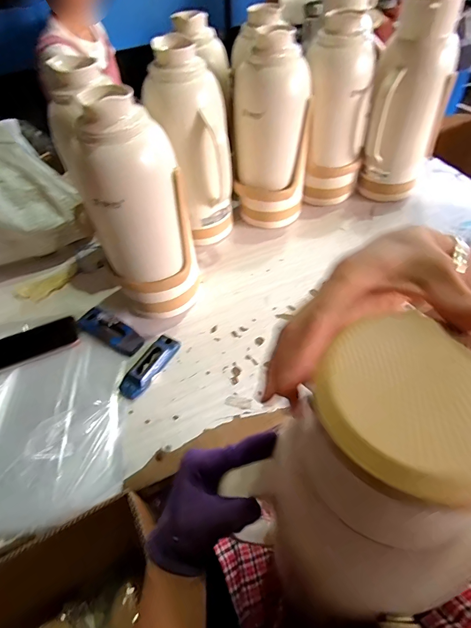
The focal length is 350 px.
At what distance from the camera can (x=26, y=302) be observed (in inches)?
30.37

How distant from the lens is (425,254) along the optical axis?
8.31 inches

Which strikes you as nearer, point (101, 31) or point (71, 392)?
point (71, 392)

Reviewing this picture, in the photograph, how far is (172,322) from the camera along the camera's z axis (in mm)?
723

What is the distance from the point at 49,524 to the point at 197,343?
35.7 cm

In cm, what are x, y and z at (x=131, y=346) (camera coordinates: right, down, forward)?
(-19.7, 6.1, 66.4)

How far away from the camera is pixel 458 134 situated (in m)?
1.622

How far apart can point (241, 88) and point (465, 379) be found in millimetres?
716

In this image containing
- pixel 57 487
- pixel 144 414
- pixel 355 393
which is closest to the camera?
pixel 355 393

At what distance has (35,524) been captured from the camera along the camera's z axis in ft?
1.608

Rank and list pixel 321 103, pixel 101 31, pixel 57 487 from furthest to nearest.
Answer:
pixel 101 31, pixel 321 103, pixel 57 487

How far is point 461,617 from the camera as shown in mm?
250

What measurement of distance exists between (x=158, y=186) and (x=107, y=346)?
0.318 meters

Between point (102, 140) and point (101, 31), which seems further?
point (101, 31)

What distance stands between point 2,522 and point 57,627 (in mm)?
318

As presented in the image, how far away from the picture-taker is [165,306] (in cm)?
74.0

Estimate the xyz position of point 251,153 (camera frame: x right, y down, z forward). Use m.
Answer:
(0.035, -0.357, 0.784)

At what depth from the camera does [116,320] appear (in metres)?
0.692

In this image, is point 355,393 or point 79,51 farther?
point 79,51

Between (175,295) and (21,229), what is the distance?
1.260 feet

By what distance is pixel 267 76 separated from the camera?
694mm

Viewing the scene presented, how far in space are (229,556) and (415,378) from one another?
16.92 inches

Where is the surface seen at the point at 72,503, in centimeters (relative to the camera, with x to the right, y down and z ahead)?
(-23.7, 27.5, 50.6)
